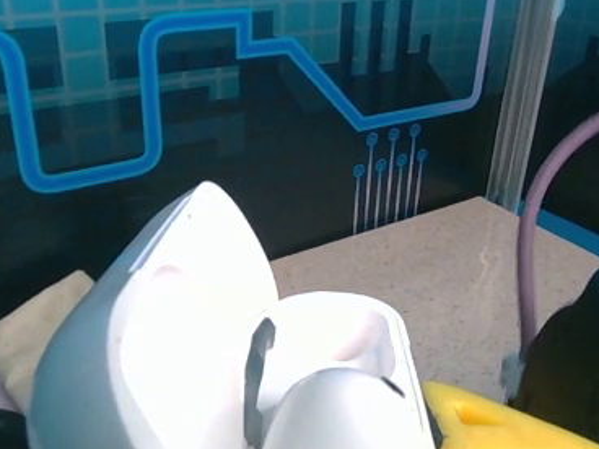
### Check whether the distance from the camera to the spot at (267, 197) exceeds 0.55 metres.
Yes.

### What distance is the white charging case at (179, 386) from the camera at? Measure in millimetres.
56 millimetres.

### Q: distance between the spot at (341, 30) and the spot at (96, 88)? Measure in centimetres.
27.8 centimetres.

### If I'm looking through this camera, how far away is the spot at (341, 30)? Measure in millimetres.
698 millimetres.

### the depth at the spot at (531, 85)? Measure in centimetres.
87.6 centimetres.

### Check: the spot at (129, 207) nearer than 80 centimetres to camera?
Yes.

